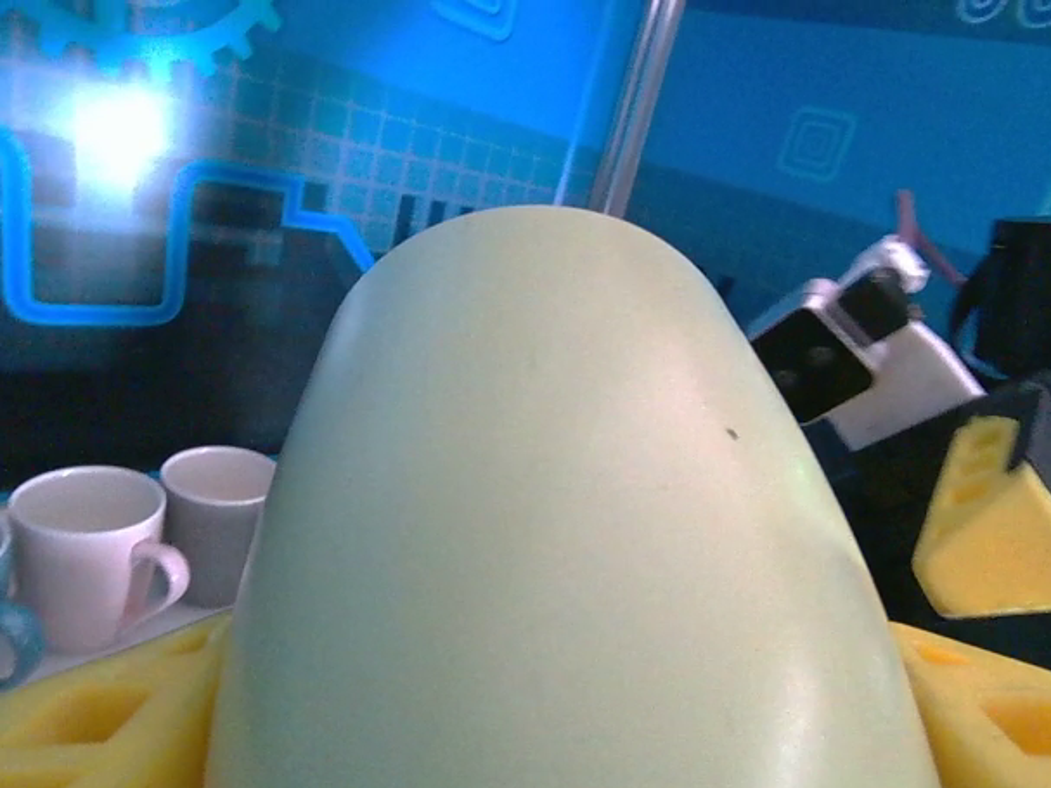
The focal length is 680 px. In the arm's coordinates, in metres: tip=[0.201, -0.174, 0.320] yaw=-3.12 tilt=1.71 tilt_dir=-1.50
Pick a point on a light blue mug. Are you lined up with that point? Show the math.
Light blue mug: pixel (21, 627)
Spot straight below the gripper: (563, 662)
Gap right in the picture ~ -0.224 m
Gap up in the picture ~ 0.201 m
Picture right, in the arm's axes = (cos(yaw), sin(yaw)) = (cos(-3.12), sin(-3.12)) = (-1.000, -0.022)
Picture up, in the arm's axes = (-sin(yaw), cos(yaw)) = (0.022, -1.000)
Move = gap right * picture right + gap up * picture up = -0.224 * (-1.000, -0.022) + 0.201 * (0.022, -1.000) = (0.228, -0.196) m
Target = tip + move = (0.201, -0.174) + (0.228, -0.196) = (0.429, -0.370) m
Distance to move = sqrt(0.228**2 + (-0.196)**2) = 0.301 m
Lined up (within 0.02 m)? 0.301 >= 0.02, so no
